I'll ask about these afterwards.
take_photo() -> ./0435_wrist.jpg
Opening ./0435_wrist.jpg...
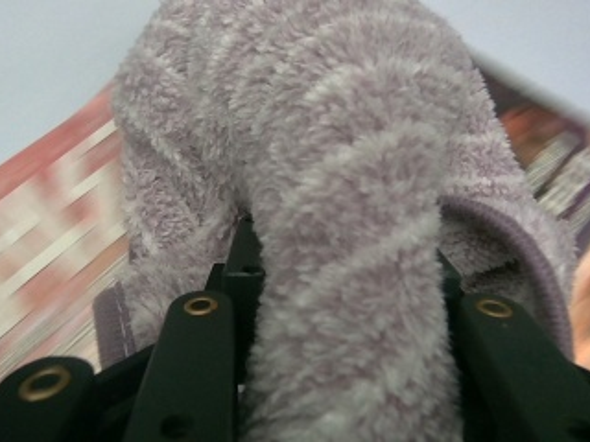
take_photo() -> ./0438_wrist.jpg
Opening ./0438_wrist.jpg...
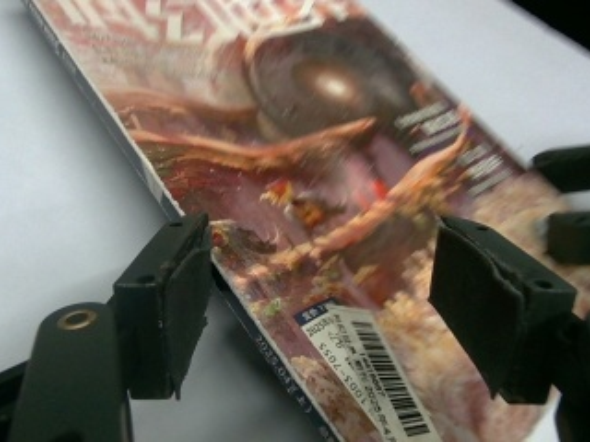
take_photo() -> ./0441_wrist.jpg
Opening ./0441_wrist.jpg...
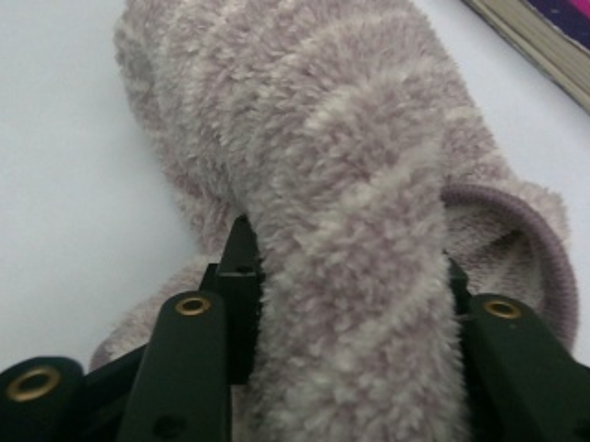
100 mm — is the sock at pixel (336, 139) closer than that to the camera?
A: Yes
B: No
A
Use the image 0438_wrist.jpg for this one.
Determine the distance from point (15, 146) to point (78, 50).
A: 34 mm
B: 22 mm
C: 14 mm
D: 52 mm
D
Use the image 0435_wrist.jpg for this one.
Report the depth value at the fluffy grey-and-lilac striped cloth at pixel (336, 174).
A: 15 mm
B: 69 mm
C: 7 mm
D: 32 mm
B
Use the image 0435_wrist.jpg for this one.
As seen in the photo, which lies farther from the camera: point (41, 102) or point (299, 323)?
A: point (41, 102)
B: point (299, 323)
A
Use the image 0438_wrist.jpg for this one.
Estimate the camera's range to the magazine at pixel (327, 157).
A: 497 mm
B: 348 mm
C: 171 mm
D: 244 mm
C
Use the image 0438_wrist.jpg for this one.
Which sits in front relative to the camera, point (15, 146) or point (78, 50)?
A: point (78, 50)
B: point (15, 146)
B
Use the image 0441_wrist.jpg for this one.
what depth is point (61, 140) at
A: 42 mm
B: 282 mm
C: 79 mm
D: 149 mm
D
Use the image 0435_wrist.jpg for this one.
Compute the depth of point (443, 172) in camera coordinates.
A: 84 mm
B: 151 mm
A
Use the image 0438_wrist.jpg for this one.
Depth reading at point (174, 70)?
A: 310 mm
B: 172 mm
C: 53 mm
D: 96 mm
B
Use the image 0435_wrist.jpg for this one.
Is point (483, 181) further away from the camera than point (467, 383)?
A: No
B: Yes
B
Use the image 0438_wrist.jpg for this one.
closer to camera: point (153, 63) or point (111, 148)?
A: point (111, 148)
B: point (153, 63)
A
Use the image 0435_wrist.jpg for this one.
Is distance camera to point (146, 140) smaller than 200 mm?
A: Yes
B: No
A
